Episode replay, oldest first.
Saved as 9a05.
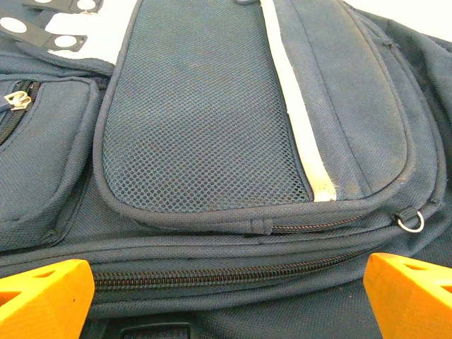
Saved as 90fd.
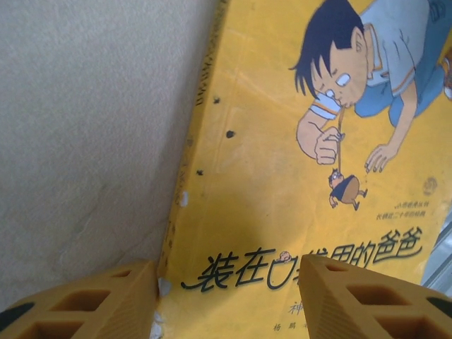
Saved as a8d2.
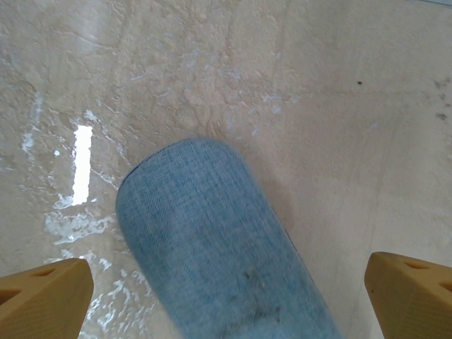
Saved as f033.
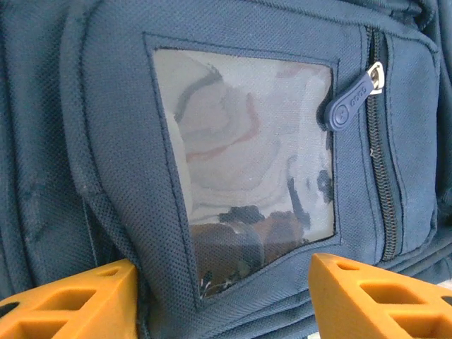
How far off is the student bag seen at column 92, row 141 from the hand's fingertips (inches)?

2.3

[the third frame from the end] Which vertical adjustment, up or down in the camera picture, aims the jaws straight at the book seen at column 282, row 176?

up

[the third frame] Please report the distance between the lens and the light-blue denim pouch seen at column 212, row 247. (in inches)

4.1

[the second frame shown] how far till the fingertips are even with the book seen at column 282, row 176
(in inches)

0.8

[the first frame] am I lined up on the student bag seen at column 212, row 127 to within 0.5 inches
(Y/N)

N

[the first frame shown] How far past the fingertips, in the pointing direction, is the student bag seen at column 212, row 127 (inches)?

2.6

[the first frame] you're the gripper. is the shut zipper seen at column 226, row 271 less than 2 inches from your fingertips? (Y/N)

Y

